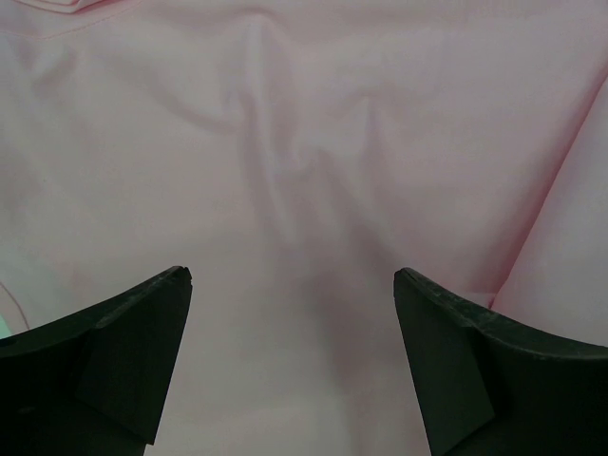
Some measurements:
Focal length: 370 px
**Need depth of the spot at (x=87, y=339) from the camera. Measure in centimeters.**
roughly 8.0 cm

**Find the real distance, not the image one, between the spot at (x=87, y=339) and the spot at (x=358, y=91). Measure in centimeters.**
roughly 20.4 cm

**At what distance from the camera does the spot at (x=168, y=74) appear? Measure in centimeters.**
roughly 23.9 cm

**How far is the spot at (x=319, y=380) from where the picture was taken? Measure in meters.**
roughly 0.240 m

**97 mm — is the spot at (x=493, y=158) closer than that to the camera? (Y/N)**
N

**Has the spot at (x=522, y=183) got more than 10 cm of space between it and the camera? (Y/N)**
Y

